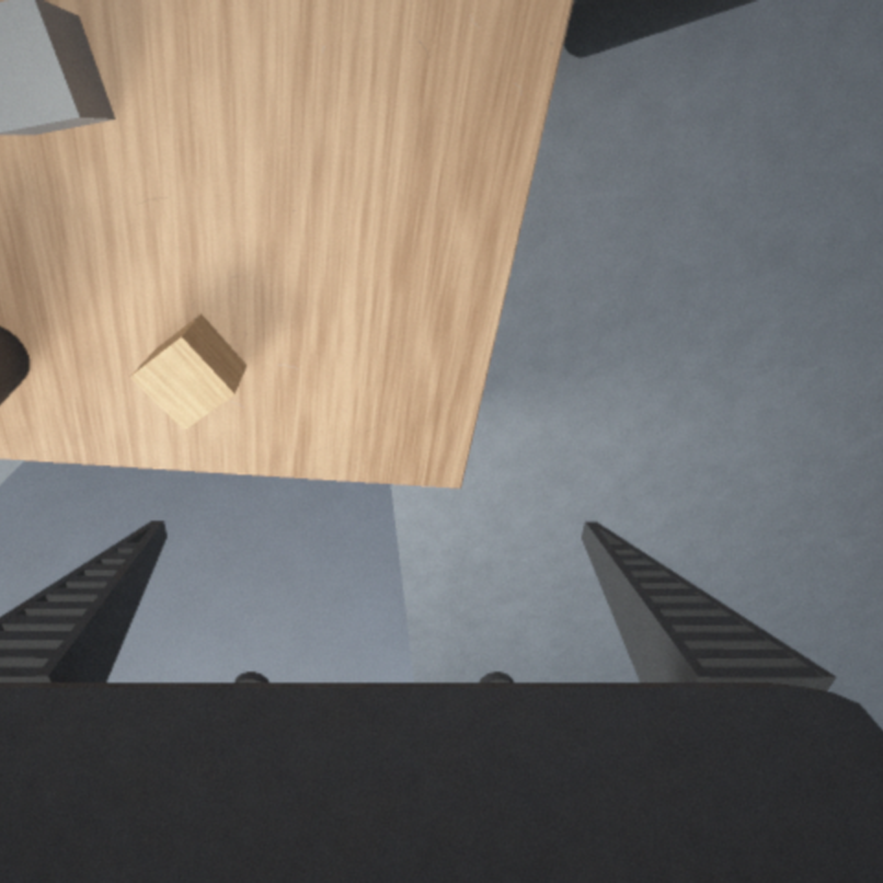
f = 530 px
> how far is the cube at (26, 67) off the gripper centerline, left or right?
left 17.8cm
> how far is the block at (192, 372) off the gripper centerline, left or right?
left 12.3cm
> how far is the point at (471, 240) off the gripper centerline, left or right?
right 6.7cm
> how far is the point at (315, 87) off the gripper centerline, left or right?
left 3.7cm
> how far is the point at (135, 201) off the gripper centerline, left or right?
left 15.8cm
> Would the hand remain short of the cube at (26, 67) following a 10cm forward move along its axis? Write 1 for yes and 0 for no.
1
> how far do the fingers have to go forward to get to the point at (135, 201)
about 28.3cm
